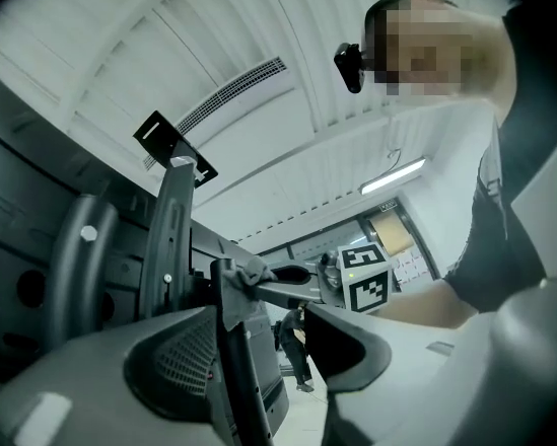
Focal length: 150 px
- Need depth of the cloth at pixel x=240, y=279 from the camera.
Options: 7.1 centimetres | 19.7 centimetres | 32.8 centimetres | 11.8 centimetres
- 19.7 centimetres
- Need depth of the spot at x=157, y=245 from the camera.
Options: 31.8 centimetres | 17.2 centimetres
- 17.2 centimetres
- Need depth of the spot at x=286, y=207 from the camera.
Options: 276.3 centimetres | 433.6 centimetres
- 276.3 centimetres
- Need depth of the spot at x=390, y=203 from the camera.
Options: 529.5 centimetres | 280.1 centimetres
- 280.1 centimetres
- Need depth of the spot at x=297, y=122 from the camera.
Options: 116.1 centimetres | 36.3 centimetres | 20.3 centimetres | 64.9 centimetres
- 116.1 centimetres
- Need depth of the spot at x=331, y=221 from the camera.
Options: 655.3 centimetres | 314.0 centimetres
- 314.0 centimetres
